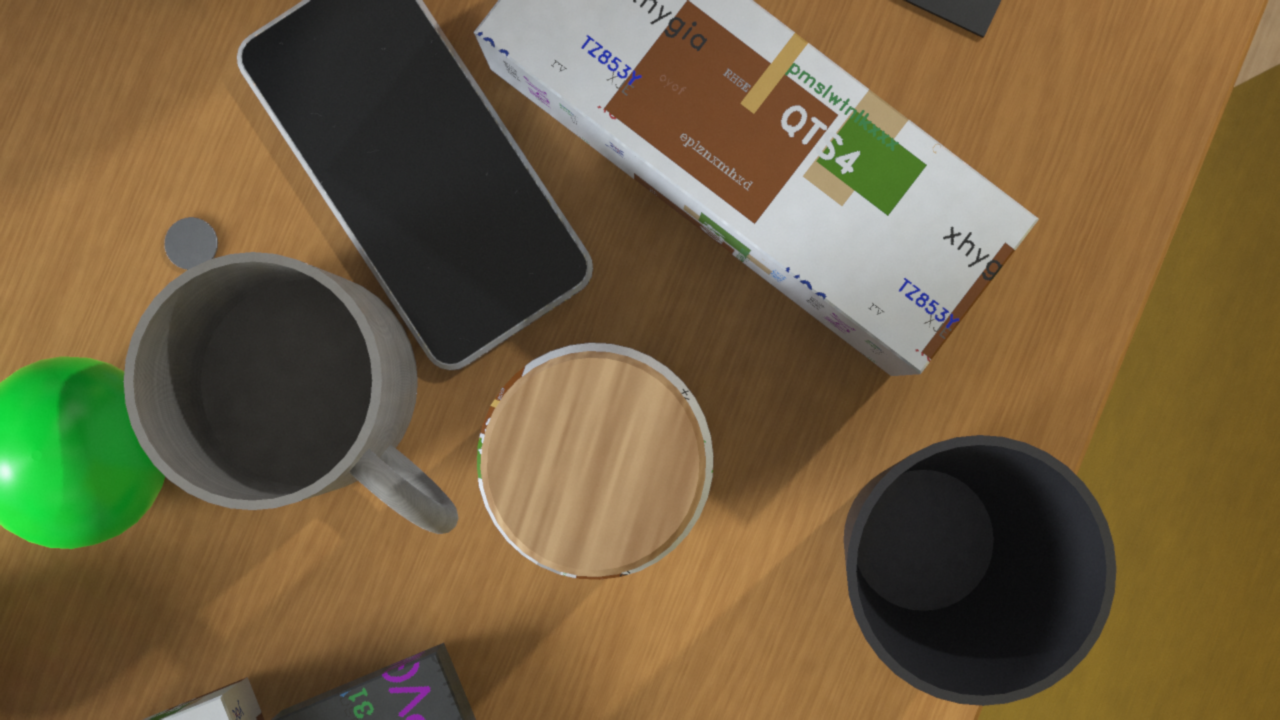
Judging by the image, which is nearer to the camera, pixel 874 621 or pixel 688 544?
pixel 874 621

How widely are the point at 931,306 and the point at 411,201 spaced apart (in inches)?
7.59

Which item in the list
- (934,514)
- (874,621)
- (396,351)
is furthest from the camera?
(934,514)

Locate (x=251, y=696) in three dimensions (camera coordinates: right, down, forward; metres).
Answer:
(-0.141, 0.122, 0.625)

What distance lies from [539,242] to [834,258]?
0.383ft

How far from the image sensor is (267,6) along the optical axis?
636 mm

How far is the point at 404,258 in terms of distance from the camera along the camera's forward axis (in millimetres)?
626

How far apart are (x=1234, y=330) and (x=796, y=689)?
616 mm

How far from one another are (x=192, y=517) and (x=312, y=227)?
11.5 centimetres

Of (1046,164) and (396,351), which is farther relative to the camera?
(1046,164)

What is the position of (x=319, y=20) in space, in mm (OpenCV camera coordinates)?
(-117, -124, 628)

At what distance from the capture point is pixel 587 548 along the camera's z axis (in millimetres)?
487

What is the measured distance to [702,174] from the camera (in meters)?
0.567

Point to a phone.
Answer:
(417, 170)

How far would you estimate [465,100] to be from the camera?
24.68 inches

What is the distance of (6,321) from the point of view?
2.079ft

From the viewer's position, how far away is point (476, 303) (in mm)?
625

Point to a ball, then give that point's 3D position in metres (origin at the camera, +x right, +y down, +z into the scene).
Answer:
(71,455), at (-0.187, 0.031, 0.568)

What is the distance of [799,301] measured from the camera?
62.0cm
